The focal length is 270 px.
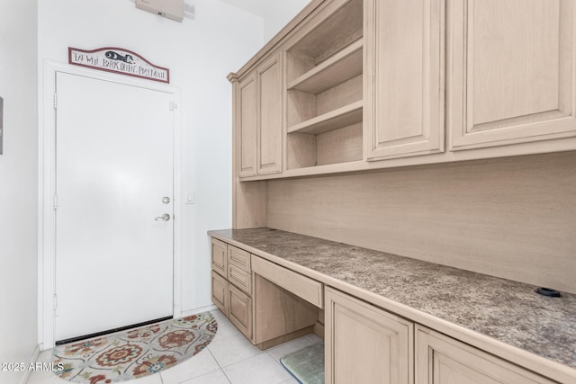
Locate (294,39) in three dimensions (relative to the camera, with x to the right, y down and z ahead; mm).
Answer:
(49, -1117, 1996)

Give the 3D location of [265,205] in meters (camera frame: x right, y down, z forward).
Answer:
(-0.26, 0.15, 3.06)

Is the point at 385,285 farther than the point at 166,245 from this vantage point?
No

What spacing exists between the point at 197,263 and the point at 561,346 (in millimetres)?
2664

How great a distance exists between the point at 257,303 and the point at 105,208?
61.3 inches

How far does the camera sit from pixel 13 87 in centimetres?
162

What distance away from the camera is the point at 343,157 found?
2088 mm

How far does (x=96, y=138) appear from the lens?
2.32 m

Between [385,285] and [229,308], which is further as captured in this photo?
[229,308]

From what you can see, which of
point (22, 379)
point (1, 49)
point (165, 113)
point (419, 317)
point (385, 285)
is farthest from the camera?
point (165, 113)

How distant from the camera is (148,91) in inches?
99.6

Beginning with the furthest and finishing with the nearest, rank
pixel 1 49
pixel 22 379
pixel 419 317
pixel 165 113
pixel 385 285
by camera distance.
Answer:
pixel 165 113
pixel 22 379
pixel 1 49
pixel 385 285
pixel 419 317

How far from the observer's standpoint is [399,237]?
5.50ft

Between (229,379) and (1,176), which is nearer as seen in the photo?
(1,176)

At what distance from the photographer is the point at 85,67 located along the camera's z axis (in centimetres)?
228

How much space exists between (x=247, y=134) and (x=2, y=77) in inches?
66.0

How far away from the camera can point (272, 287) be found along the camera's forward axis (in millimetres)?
2086

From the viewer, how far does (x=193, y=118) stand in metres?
2.75

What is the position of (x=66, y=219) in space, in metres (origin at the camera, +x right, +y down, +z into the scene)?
(-1.80, 0.23, 2.22)

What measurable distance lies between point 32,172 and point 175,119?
1.16 metres

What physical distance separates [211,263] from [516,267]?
2483 millimetres

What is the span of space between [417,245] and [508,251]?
43cm

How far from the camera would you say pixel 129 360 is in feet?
6.60
